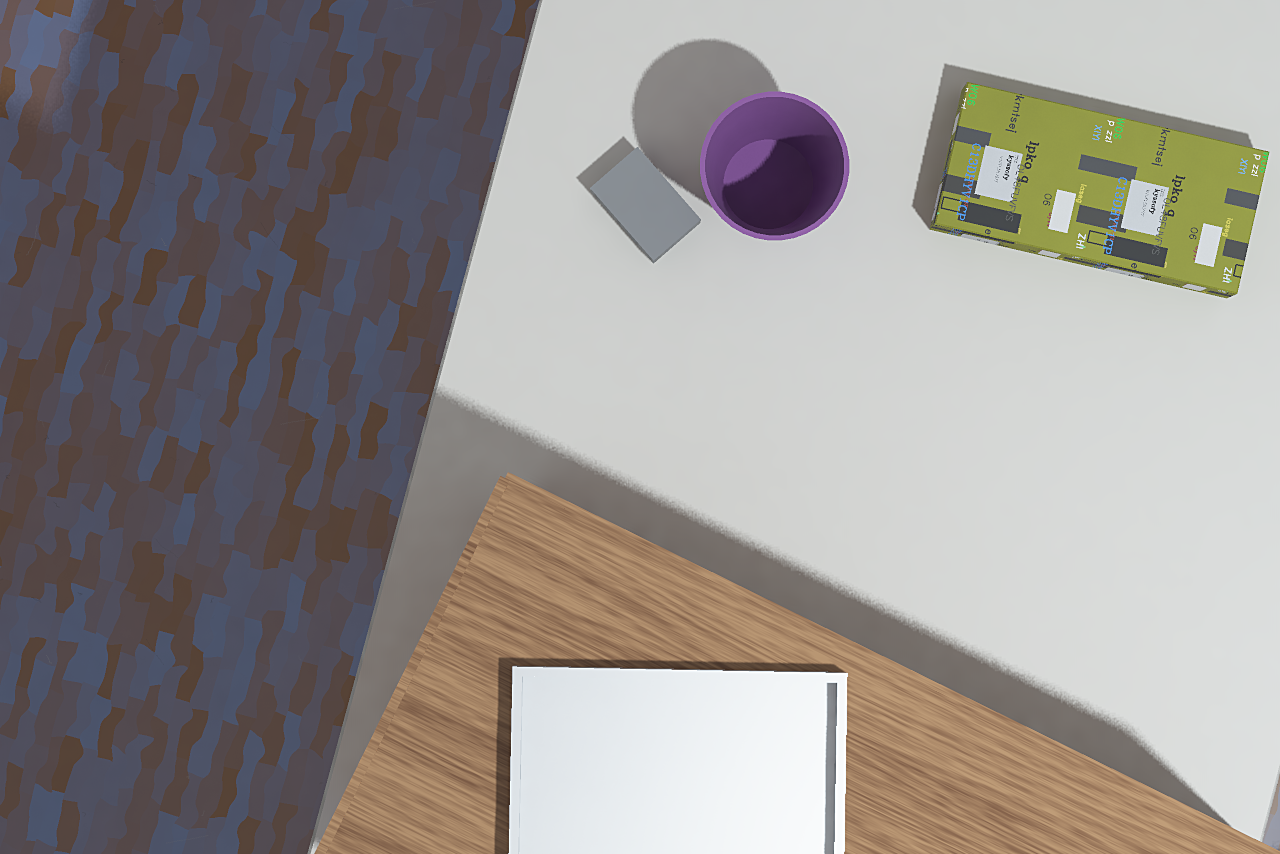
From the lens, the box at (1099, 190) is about 200cm away.
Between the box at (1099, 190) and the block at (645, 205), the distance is 27cm.
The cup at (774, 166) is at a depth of 204cm.
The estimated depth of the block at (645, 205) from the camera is 202cm.
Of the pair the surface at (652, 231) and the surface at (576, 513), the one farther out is the surface at (652, 231).
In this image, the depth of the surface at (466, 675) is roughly 172cm.
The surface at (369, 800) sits 172cm from the camera.
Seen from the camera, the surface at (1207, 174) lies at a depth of 200cm.
